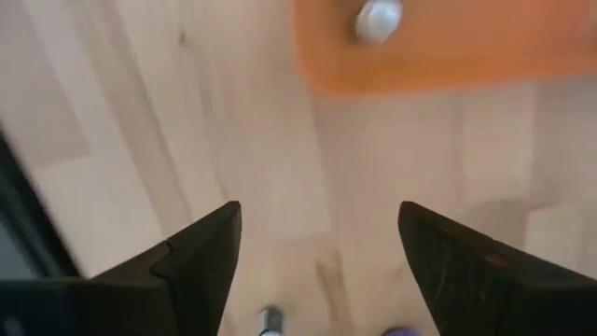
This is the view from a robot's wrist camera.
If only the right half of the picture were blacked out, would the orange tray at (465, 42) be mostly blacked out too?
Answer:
Yes.
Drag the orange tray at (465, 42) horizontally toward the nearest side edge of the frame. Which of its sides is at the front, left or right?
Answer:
Right.
